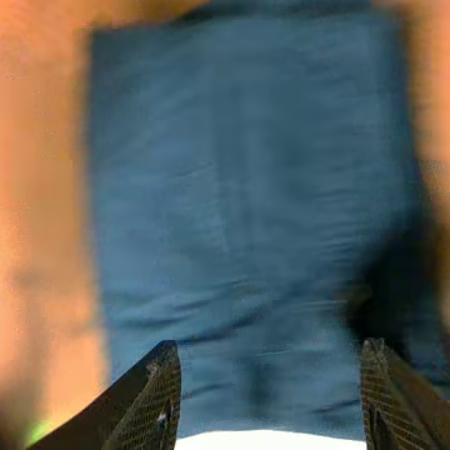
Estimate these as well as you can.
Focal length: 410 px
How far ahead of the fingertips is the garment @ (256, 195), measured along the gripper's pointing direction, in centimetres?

19.1 centimetres.

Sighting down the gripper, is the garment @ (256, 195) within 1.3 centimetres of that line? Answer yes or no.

No.

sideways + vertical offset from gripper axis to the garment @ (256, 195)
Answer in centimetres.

Left: 1.0 centimetres, then down: 2.8 centimetres.

